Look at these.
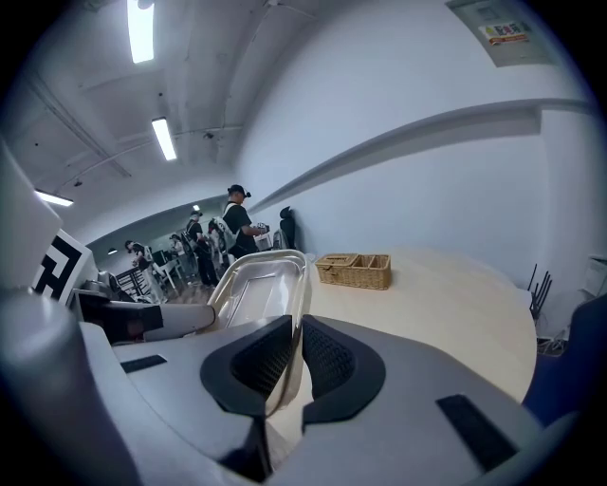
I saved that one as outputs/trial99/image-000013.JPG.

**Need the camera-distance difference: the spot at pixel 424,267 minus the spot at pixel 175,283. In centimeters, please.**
-267.8 cm

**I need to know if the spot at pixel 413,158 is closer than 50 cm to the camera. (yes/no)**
no

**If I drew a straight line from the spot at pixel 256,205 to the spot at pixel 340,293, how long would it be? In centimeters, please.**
277.1 cm

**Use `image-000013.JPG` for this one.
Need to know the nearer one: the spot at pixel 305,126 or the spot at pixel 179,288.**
the spot at pixel 305,126

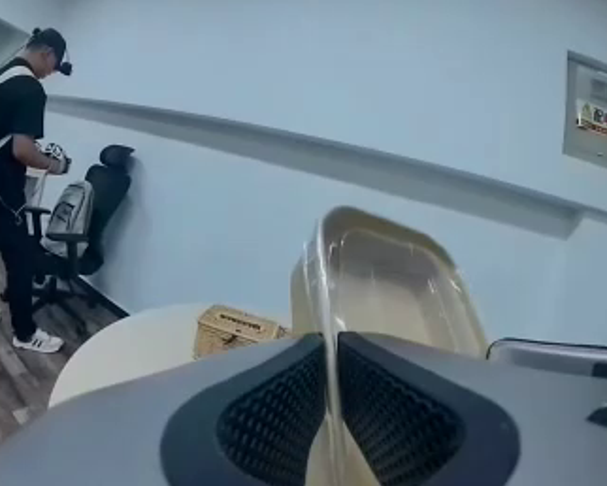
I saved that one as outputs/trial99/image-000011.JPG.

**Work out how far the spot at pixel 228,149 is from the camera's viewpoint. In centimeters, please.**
148.5 cm

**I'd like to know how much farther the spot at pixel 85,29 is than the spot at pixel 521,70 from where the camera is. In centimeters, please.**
78.0 cm

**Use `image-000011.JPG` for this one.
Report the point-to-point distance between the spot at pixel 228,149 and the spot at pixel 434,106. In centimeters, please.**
107.4 cm

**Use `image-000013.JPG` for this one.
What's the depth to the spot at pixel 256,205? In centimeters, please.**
286.9 cm

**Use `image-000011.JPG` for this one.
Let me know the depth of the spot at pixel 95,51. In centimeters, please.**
166.0 cm

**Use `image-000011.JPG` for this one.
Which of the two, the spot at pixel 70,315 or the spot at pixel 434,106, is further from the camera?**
the spot at pixel 70,315

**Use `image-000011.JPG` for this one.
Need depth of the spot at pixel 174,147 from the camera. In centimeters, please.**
159.1 cm

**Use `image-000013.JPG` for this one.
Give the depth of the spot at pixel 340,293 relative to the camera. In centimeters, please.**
53.5 cm

